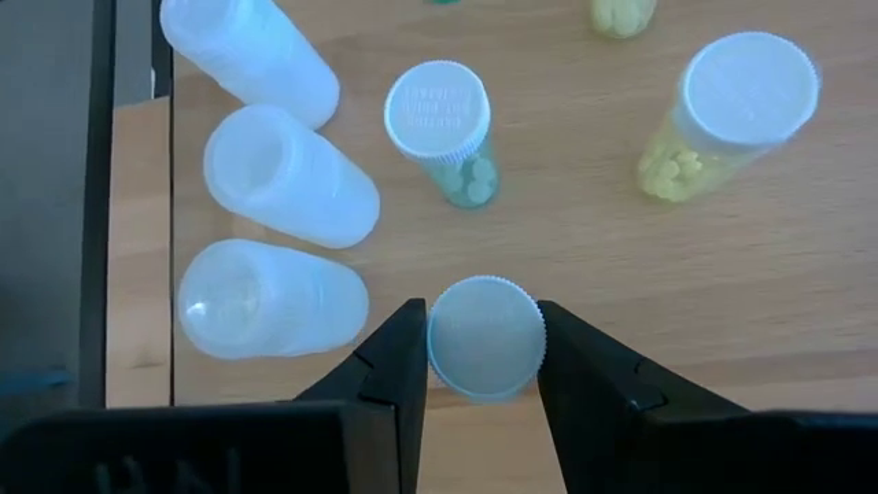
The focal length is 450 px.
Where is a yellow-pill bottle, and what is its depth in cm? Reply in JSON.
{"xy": [626, 26], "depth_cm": 16.0}
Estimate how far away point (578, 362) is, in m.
0.08
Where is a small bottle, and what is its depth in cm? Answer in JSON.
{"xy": [748, 88], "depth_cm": 9.6}
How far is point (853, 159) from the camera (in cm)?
14.4
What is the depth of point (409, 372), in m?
0.08
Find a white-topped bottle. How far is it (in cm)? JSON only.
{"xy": [284, 180], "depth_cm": 11.8}
